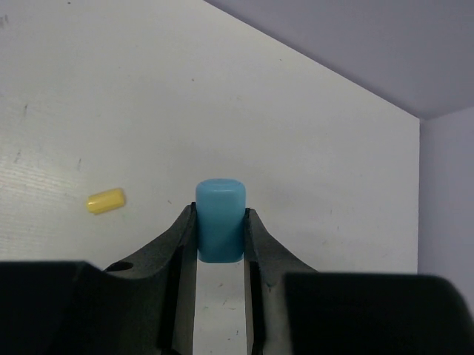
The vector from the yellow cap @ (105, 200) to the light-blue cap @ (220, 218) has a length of 27.5 cm.
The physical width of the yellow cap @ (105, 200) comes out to 2.5 cm.
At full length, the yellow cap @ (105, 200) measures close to 4.6 cm.
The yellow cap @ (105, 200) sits 36.0 cm from the camera.
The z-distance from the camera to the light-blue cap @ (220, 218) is 13.3 cm.
